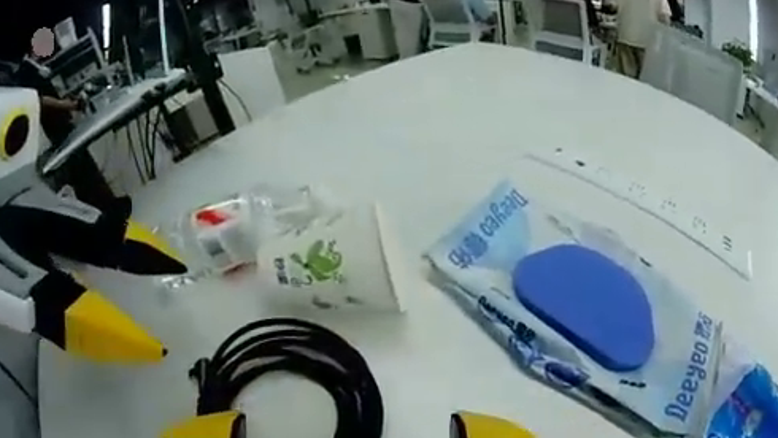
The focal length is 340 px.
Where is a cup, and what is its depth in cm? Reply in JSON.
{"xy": [338, 264], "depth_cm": 18.1}
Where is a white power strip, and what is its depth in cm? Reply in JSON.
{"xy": [564, 164], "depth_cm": 28.5}
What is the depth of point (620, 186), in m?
0.245
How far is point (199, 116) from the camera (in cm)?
170.8
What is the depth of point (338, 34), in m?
3.901
